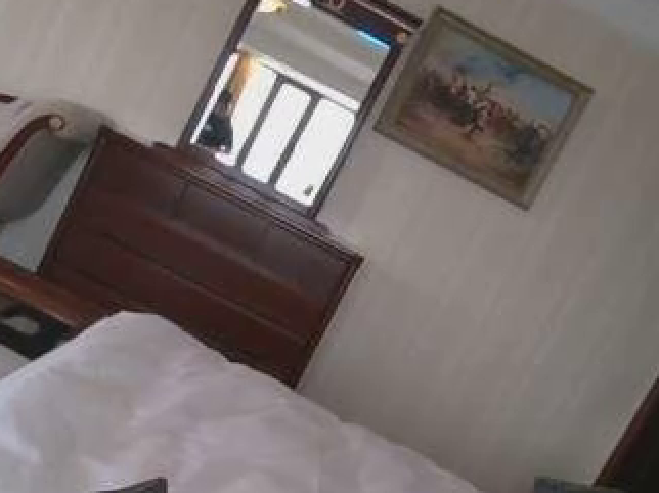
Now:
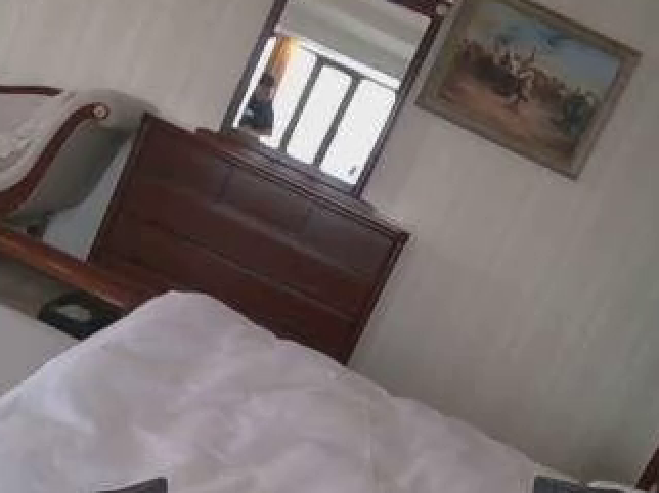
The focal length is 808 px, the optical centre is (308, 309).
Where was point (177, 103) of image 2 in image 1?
[134, 116]
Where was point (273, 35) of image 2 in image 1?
[234, 52]
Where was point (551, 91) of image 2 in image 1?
[506, 122]
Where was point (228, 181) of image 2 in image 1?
[182, 197]
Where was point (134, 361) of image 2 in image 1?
[82, 384]
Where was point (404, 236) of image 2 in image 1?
[358, 259]
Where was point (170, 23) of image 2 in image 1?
[131, 37]
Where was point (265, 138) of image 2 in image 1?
[221, 155]
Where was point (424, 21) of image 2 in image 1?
[384, 48]
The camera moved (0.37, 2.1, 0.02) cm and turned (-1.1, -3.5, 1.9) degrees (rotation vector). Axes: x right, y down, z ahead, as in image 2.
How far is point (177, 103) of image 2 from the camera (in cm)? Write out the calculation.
Match in image 1: (134, 116)
Lens distortion: small
With the camera's turn undone = (134, 116) rotated by (1.1, 3.5, -1.9) degrees = (178, 107)
Shift in y = 107 - 103 = 4 px, too small to triangulate
Estimated depth: about 365.0 cm
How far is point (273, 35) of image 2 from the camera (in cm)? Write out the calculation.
Match in image 1: (234, 52)
Lens distortion: small
With the camera's turn undone = (234, 52) rotated by (1.1, 3.5, -1.9) degrees = (274, 38)
Shift in y = 38 - 35 = 3 px, too small to triangulate
Estimated depth: about 355.3 cm
